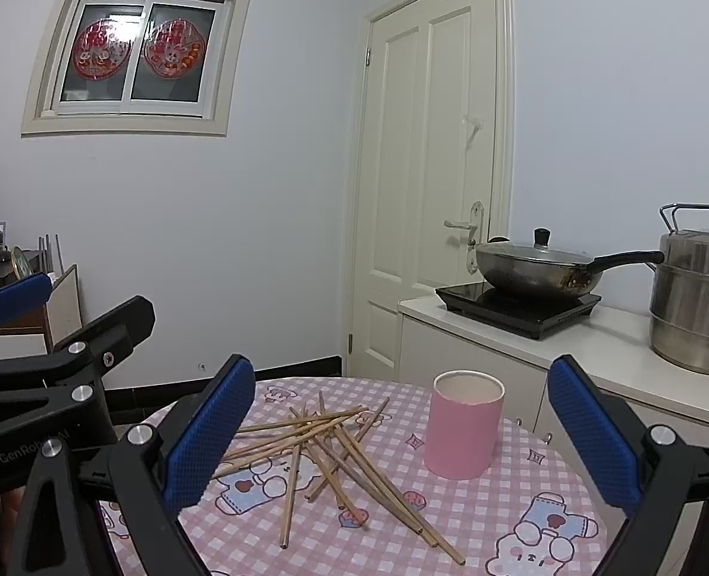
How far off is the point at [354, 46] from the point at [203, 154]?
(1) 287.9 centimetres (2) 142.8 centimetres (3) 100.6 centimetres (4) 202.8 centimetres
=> 3
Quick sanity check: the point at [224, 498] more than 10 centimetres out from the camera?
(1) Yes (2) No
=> 1
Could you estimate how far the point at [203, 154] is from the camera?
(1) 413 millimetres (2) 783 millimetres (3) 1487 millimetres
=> 3
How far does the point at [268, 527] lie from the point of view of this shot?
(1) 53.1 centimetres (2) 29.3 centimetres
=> 2
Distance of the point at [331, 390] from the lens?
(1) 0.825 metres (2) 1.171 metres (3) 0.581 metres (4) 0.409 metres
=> 3
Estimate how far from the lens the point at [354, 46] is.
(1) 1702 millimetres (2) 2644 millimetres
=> 1
